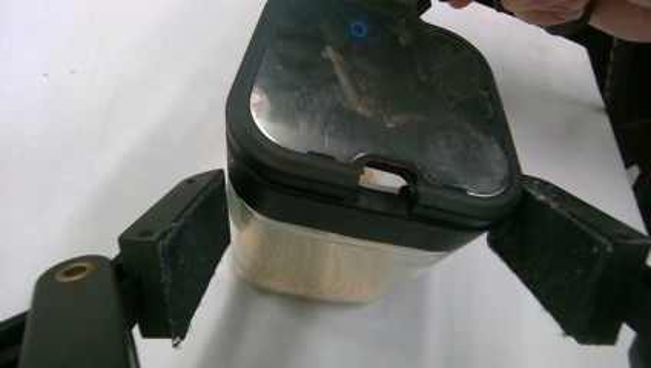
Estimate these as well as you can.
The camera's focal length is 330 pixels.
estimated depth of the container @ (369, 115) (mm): 86
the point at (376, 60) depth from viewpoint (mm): 99
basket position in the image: not visible
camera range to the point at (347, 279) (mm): 118
